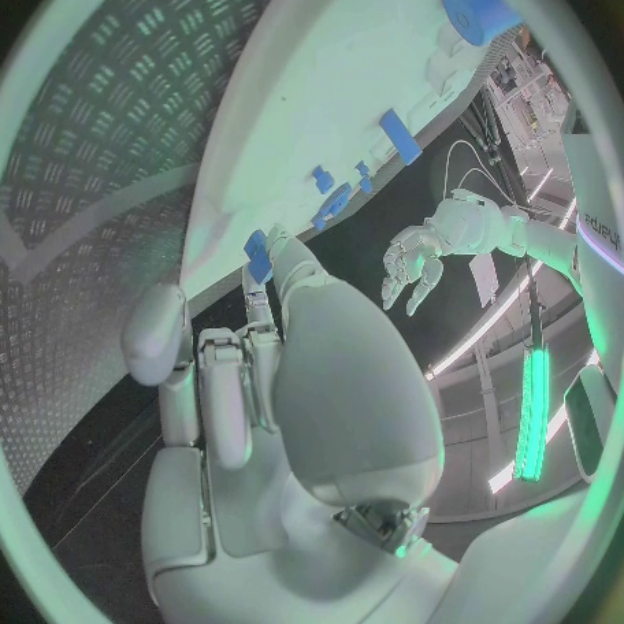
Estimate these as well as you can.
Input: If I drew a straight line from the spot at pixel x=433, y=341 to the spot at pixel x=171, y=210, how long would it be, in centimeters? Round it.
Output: 141 cm.
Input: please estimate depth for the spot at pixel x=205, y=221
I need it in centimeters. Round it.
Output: 10 cm.
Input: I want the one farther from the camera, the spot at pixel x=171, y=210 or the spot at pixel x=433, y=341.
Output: The spot at pixel x=433, y=341.
